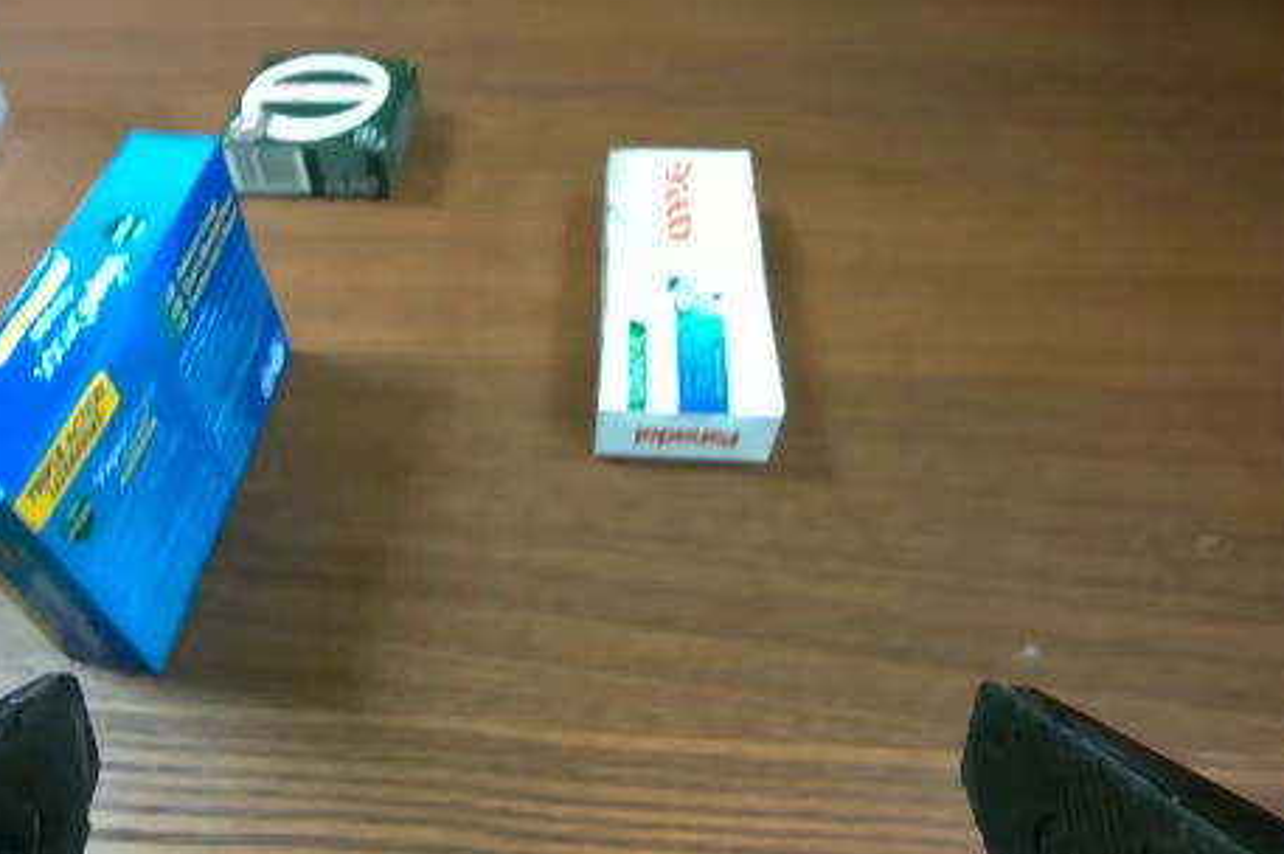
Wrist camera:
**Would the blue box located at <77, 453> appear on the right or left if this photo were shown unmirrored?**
left

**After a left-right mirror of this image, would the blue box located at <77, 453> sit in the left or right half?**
right

